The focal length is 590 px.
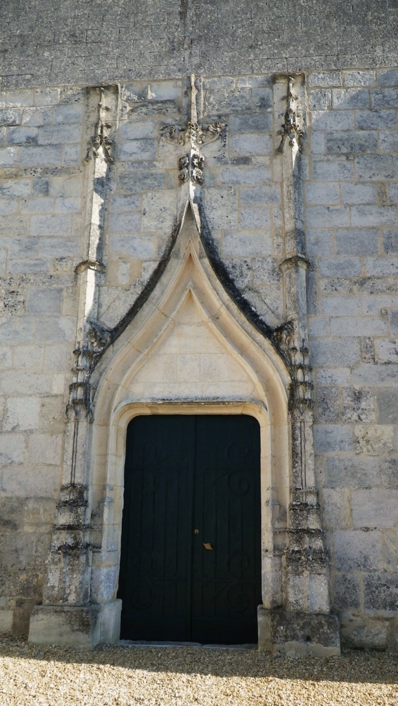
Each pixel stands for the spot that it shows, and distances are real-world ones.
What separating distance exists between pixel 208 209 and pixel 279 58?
5.94ft

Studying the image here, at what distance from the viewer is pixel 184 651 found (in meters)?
4.16

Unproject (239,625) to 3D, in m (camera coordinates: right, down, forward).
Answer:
(0.31, 2.12, 4.58)

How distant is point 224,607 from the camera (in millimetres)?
4625

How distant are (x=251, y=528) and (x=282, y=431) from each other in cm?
83

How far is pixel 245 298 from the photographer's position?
16.6ft

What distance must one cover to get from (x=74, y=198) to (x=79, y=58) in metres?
1.63

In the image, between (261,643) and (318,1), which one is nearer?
(261,643)

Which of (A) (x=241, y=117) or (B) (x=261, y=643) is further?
(A) (x=241, y=117)

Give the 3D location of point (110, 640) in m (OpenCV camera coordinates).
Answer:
(-0.66, 2.17, 4.43)

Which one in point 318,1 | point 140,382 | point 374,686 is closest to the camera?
point 374,686

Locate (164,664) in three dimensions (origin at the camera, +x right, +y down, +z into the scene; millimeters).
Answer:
(-223, 2045, 3855)

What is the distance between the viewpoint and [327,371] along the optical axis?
15.9ft

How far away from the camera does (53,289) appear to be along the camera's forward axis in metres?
5.27

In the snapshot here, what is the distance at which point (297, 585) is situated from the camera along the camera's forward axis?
421 cm

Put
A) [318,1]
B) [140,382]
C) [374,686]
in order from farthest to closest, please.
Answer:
[318,1], [140,382], [374,686]

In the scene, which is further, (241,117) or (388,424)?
(241,117)

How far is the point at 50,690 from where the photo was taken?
3443 mm

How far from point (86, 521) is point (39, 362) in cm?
142

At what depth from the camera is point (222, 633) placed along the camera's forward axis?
4.57 metres

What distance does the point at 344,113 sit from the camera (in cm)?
557

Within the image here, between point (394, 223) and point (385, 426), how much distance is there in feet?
6.01

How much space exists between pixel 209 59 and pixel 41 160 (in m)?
1.95
